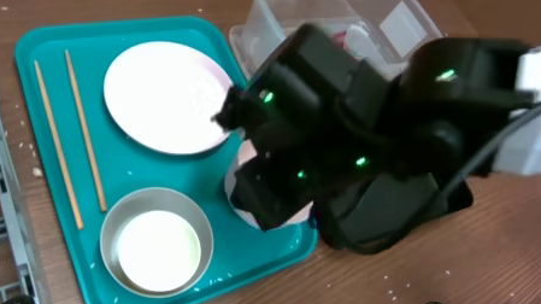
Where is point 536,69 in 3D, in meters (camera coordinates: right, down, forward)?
(0.149, -0.046, 0.241)

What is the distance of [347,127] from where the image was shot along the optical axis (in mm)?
277

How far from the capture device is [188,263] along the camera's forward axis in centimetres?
42.5

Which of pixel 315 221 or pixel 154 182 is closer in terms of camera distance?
pixel 154 182

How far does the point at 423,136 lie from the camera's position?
240 mm

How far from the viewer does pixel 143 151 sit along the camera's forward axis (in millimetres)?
494

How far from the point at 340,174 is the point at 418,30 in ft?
1.733

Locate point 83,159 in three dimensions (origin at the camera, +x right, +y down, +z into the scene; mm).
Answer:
(-227, 9, 455)

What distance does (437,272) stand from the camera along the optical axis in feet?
1.948

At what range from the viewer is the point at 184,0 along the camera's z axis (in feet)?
2.173

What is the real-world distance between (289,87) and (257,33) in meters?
0.356

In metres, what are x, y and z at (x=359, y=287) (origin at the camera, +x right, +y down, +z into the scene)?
(0.118, 0.182, 0.527)

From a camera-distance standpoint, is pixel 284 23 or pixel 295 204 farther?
pixel 284 23

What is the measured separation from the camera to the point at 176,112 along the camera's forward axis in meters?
0.536

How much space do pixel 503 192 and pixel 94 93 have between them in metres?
0.709

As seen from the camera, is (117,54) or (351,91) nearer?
(351,91)

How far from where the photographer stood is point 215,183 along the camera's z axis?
1.686 feet

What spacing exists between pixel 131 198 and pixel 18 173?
0.140 meters

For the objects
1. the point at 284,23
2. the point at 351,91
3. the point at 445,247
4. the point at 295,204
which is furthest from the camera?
the point at 284,23

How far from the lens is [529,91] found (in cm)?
23.1

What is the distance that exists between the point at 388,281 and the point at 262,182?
300 mm

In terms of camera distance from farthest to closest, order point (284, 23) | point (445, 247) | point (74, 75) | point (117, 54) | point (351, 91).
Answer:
point (284, 23) → point (445, 247) → point (117, 54) → point (74, 75) → point (351, 91)

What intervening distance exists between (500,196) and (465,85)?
0.592 m
